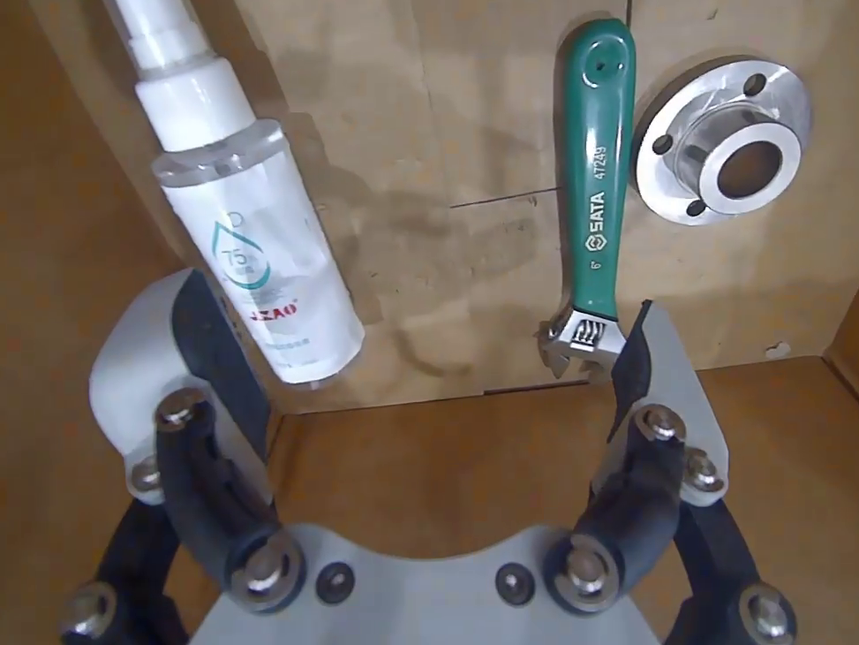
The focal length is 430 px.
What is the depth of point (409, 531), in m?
0.176
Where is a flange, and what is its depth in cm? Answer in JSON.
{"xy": [725, 140], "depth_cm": 12.0}
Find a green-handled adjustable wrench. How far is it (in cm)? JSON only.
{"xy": [599, 68], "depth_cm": 12.4}
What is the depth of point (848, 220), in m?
0.157
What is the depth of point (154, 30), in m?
0.102
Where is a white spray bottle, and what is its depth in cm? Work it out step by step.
Pixel: (227, 172)
Opposite edges: (162, 188), (285, 137)
Span in the image = sqrt((285 - 162)^2 + (188 - 137)^2) = 133 px
Actual span: about 3.7 cm
Distance = focal length * actual span / span in the image = 430 * 3.7 / 133 = 12.0 cm
